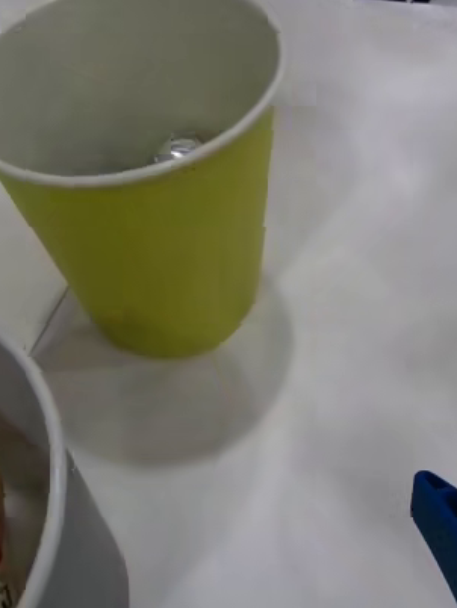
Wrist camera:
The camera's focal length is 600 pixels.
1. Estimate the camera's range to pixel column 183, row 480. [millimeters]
443 millimeters
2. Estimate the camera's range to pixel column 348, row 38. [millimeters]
743 millimeters
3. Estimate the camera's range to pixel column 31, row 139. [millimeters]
437 millimeters
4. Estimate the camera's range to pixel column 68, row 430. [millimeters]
474 millimeters
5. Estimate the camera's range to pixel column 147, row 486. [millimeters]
443 millimeters
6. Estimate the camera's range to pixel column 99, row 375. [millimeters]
501 millimeters
